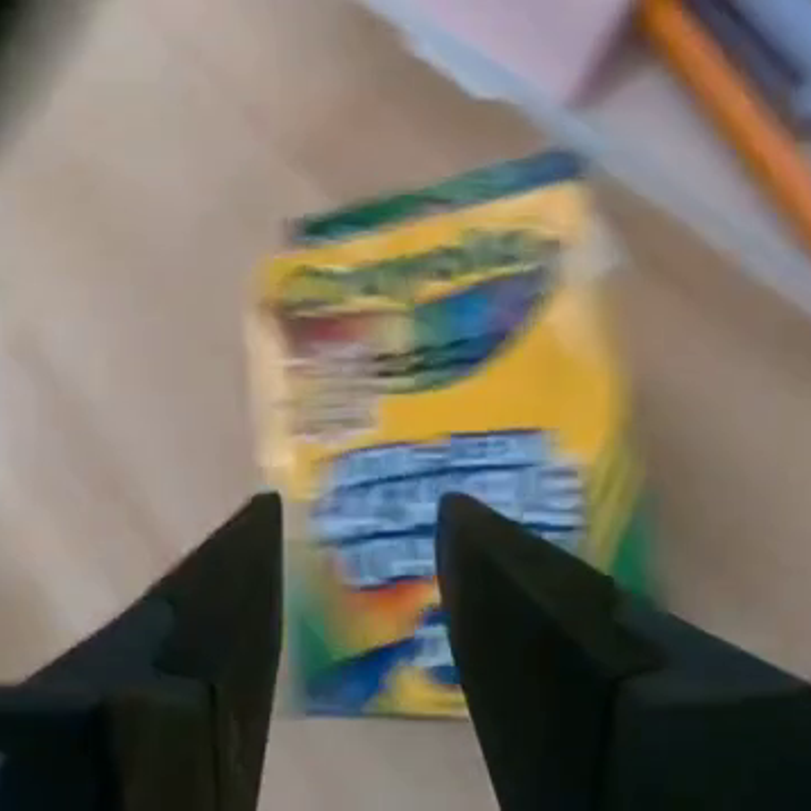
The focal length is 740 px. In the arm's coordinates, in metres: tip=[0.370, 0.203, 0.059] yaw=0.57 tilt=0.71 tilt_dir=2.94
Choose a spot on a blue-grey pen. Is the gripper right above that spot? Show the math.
Blue-grey pen: pixel (807, 50)
Going straight down, the gripper lands at: (505, 516)
Offset right in the image ≈ 0.062 m
Offset up in the image ≈ 0.088 m
Image right, in the arm's axes = (cos(yaw), sin(yaw)) = (cos(0.57), sin(0.57)) = (0.842, 0.540)
Image up, in the arm's axes = (-sin(yaw), cos(yaw)) = (-0.540, 0.842)
Move = offset right × image right + offset up × image up = 0.062 × (0.842, 0.540) + 0.088 × (-0.540, 0.842) = (0.005, 0.108) m
New position = tip + move = (0.370, 0.203) + (0.005, 0.108) = (0.375, 0.311) m
Length of the move = √(0.005² + 0.108²) = 0.108 m
Lined up (within 0.02 m)? 0.108 ≥ 0.02, so no
